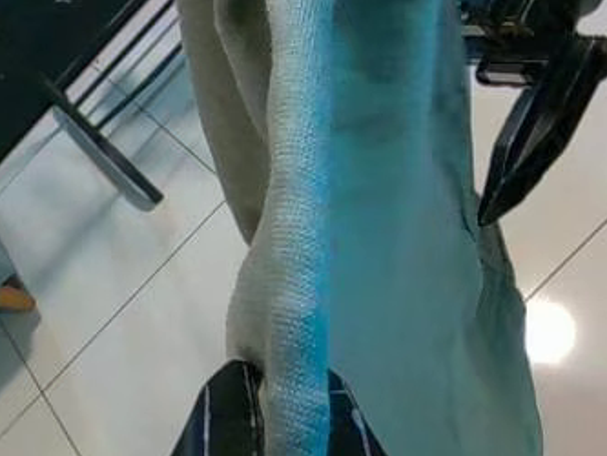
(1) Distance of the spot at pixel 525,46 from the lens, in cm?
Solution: Approximately 36 centimetres
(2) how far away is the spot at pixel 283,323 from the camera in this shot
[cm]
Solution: Approximately 7 centimetres
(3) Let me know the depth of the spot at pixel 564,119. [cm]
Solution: Approximately 34 centimetres
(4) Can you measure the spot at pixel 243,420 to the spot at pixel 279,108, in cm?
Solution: Approximately 3 centimetres
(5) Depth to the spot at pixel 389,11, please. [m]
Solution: Approximately 0.11 metres
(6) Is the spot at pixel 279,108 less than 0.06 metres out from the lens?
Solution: No
